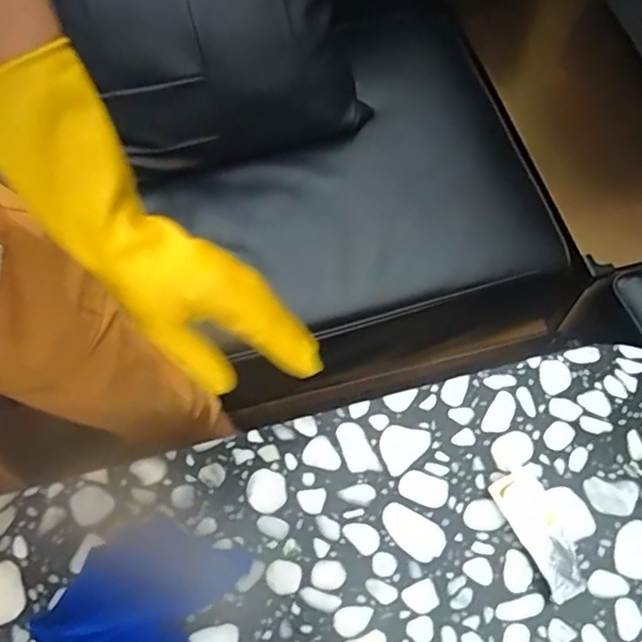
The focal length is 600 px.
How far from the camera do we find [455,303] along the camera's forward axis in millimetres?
901

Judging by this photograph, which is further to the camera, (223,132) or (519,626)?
(223,132)

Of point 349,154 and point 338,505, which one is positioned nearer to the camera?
point 338,505

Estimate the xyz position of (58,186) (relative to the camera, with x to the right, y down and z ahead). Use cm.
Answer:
(-15.6, -8.0, 37.2)

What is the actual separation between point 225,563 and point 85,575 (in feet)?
0.373

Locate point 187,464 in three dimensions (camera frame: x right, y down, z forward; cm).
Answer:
(-12.0, 13.0, 54.3)

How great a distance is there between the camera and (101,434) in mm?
880

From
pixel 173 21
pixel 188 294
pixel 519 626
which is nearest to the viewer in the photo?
pixel 188 294

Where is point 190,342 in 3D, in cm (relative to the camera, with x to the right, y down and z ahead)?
(-8.9, 1.5, 42.1)

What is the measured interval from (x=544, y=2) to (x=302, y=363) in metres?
1.172

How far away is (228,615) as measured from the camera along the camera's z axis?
18.99 inches

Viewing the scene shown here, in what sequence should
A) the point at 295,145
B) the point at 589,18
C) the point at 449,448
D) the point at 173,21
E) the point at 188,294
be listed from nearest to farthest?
the point at 188,294
the point at 449,448
the point at 173,21
the point at 295,145
the point at 589,18

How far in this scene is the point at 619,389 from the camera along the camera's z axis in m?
0.559

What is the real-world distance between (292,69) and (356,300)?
0.351 meters

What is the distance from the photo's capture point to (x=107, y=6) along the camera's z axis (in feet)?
2.771

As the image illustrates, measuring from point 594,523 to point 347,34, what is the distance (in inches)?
30.73

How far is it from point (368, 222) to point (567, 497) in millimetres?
558

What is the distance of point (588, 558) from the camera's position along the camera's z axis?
49.0cm

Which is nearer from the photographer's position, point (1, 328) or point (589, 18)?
point (1, 328)

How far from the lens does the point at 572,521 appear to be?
501mm

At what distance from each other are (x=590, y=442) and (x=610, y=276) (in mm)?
416

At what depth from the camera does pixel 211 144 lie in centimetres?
93.7

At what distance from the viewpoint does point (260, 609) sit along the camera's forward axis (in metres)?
0.484
